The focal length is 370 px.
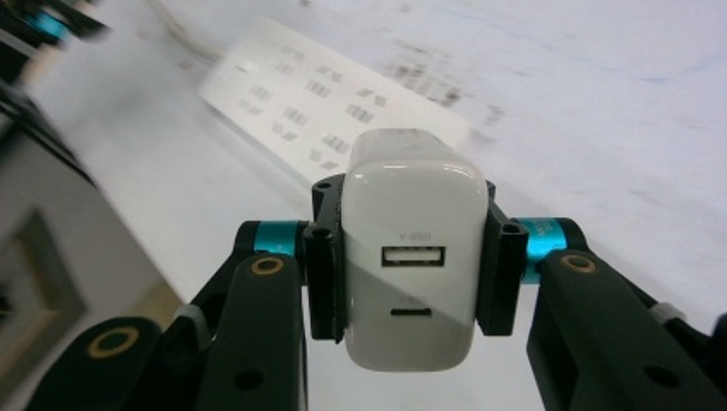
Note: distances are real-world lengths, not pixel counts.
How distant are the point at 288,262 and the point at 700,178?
0.743ft

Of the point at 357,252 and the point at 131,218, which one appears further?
the point at 131,218

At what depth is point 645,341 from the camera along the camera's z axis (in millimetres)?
54

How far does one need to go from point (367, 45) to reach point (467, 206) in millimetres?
253

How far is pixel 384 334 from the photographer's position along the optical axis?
9.1 cm

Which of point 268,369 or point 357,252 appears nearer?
point 268,369

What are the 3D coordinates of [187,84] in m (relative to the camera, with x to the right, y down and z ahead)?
(-0.169, -0.116, 0.358)

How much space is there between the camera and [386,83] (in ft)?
0.808

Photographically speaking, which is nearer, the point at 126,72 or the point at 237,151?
the point at 237,151

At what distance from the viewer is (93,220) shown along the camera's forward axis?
151.0 cm

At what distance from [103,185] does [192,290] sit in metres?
0.164

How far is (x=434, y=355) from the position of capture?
0.093 meters

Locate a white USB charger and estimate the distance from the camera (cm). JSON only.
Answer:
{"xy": [412, 249], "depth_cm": 8.5}

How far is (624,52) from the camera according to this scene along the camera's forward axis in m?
0.228

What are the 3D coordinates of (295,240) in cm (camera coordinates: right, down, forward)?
(-1.6, 0.8, 8.8)

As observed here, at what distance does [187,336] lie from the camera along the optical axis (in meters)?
0.067

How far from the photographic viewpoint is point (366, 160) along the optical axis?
0.082 m

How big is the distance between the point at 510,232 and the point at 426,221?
1.8 centimetres
